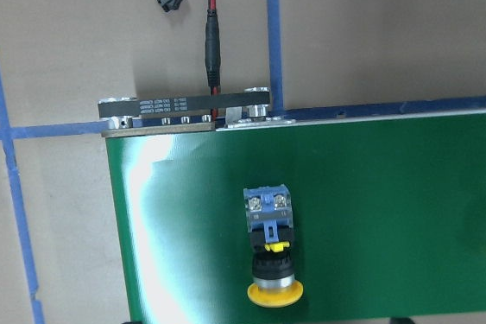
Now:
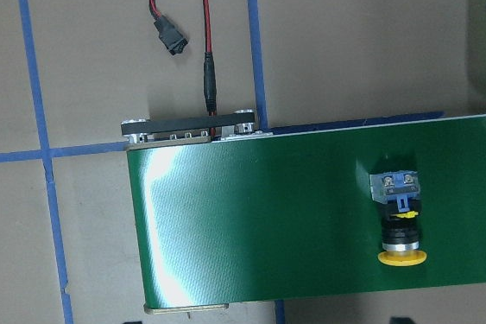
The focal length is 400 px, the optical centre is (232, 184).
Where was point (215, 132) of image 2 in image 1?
[217, 114]
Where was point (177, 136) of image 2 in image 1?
[171, 121]
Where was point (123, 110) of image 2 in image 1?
[101, 81]
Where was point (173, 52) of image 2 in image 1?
[166, 7]
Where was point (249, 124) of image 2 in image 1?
[263, 107]
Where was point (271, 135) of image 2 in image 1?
[293, 123]
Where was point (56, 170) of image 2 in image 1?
[19, 155]
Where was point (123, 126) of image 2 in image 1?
[100, 106]
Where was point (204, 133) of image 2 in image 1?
[206, 118]
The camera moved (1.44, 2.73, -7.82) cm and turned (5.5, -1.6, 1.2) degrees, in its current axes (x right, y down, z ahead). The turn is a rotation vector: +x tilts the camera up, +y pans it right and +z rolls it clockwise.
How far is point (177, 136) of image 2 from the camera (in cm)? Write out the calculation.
Match in image 1: (171, 121)
Lens distortion: small
Without the rotation = (171, 121) rotated by (-5.5, 1.6, -1.2) degrees = (182, 161)
Disparity in y = 161 - 136 = 25 px
Pixels from centre = 161 - 184 = -23 px
Depth = (focal length · move down - pixels from centre · move ahead) / disparity = (400 · 2.73 - (-23) · (-7.82)) / 25 = (1092 - 179.86) / 25 = 912.14 / 25 = 36.5 cm
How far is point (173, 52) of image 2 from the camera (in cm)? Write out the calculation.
Match in image 1: (166, 7)
Lens distortion: small
Without the rotation = (166, 7) rotated by (-5.5, 1.6, -1.2) degrees = (176, 53)
Disparity in x = 176 - 173 = 3 px, too small to triangulate
Depth by eye ≈ 41.0 cm
